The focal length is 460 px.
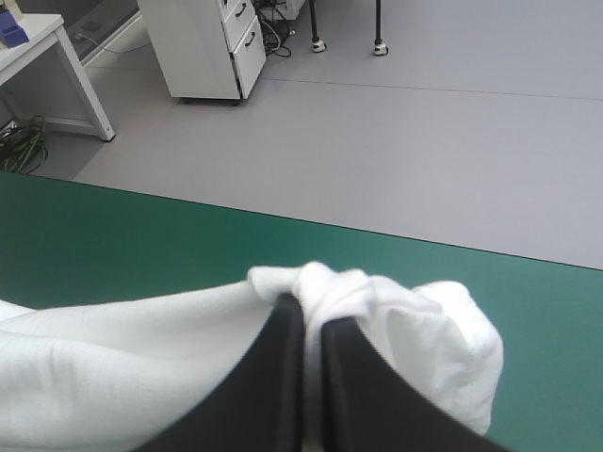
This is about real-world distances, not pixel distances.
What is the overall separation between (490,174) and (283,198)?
78.0 centimetres

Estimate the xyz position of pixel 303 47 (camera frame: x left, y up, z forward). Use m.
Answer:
(-0.019, 0.886, 2.639)

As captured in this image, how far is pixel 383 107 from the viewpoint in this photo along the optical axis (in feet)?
6.997

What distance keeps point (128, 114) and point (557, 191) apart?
6.352 ft

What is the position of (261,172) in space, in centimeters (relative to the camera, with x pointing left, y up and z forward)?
(16.0, 12.8, 189.7)

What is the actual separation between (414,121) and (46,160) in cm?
166.2

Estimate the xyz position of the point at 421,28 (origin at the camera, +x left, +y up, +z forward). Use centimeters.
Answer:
(-68.0, 98.7, 263.5)

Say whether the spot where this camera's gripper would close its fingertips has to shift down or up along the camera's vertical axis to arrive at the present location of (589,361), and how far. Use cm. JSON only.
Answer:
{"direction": "down", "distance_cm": 13.6}

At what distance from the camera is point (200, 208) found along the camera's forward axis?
2.442 ft

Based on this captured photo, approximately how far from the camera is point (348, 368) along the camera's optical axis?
0.270 ft

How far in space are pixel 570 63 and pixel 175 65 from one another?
186.8cm

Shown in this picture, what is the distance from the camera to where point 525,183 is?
1694 mm

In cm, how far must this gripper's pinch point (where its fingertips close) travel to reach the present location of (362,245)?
54.0

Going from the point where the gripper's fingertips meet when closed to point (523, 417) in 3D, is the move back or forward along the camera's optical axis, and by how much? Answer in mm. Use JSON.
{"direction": "forward", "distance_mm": 346}

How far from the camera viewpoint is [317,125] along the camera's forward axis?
6.850ft

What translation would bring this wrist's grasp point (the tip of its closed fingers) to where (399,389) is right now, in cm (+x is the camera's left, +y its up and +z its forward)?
(-1.5, 0.2, -4.7)

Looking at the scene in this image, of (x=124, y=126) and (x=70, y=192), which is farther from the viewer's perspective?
(x=124, y=126)

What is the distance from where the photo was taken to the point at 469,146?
187.4cm

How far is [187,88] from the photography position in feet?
7.525

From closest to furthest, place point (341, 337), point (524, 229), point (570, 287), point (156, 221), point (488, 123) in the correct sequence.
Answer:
point (341, 337)
point (570, 287)
point (156, 221)
point (524, 229)
point (488, 123)

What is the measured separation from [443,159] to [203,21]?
1.160m

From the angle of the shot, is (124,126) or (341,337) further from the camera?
(124,126)

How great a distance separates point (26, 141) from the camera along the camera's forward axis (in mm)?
2234

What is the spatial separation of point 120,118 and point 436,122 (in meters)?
1.518

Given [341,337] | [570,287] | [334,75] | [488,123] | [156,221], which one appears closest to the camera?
[341,337]

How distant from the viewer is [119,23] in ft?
9.755
